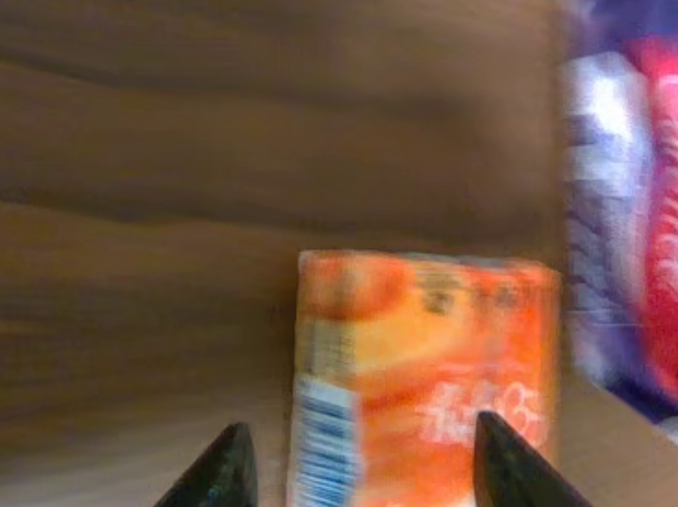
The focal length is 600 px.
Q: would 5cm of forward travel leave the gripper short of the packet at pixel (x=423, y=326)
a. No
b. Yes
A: a. No
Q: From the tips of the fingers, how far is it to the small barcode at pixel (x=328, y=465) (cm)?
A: 1.5cm.
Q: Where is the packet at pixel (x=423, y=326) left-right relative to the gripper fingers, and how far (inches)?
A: Right by 0.5in.
